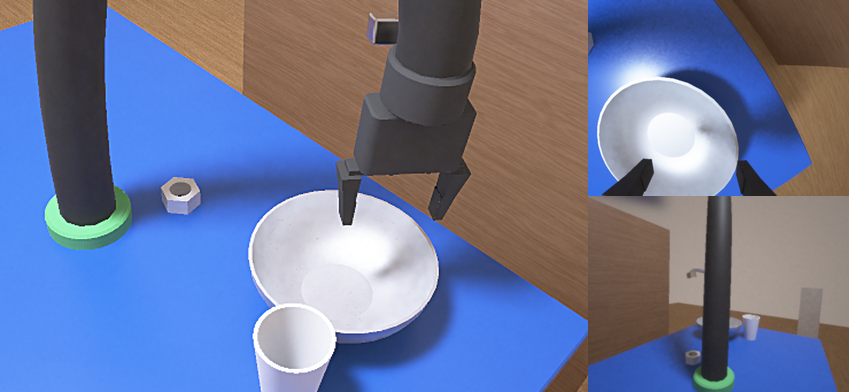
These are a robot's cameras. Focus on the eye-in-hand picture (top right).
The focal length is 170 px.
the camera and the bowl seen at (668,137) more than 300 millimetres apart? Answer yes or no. no
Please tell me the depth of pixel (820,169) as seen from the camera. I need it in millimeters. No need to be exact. 1308 millimetres
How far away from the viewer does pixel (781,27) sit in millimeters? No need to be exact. 721 millimetres
